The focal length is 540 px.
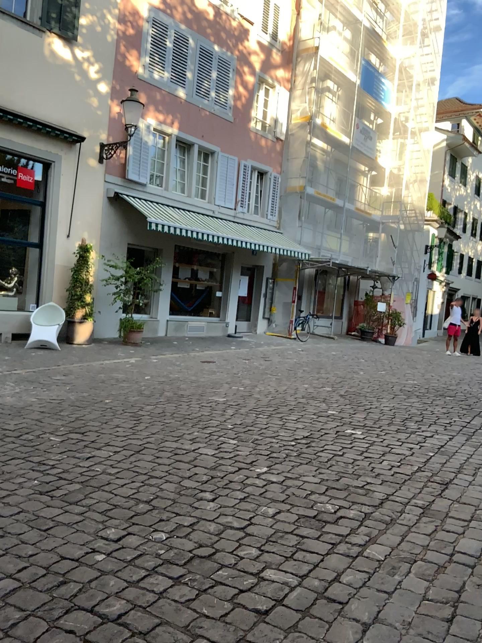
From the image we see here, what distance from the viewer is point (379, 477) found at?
352 centimetres

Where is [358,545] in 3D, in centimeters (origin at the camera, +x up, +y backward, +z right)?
(-110, -258, 57)

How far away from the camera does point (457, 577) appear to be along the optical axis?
91.2 inches

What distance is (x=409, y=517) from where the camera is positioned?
9.55 feet

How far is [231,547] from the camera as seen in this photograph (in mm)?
2537

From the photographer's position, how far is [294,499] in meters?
3.12

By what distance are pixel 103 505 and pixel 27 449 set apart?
1.27 metres

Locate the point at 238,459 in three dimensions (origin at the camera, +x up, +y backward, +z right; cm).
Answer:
(-103, -381, -1)

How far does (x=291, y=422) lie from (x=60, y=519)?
2.49 metres

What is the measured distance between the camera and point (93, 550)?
97.6 inches

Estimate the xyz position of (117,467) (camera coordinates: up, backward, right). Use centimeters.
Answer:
(-102, -359, -82)

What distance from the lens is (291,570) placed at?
2.34m

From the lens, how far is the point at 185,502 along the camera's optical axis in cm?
305

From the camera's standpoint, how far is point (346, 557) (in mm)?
2455
